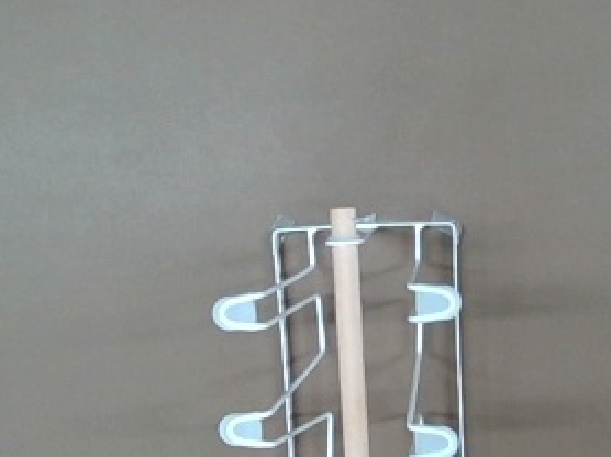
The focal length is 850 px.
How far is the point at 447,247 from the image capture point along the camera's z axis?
2.009ft

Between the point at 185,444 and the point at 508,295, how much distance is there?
26.8cm

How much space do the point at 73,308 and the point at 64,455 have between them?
0.374 feet

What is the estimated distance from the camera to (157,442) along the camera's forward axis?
0.650 metres

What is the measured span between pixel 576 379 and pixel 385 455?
15.4 centimetres

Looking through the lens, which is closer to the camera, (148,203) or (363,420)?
(363,420)

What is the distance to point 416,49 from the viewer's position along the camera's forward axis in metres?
0.614

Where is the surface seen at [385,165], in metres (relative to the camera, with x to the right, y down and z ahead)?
(0.059, -0.044, 0.620)

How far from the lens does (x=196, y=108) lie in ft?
2.093

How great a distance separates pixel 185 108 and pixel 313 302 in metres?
0.165

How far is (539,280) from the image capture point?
23.85 inches

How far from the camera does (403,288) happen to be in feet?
2.031

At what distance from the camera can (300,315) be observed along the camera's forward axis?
0.630 m

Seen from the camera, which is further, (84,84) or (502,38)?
(84,84)

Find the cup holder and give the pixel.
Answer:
(346,431)

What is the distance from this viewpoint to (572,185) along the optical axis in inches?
23.66

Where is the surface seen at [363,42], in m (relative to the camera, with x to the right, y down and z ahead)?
(0.043, -0.129, 0.620)

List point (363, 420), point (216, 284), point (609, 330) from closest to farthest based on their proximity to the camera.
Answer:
point (363, 420) < point (609, 330) < point (216, 284)
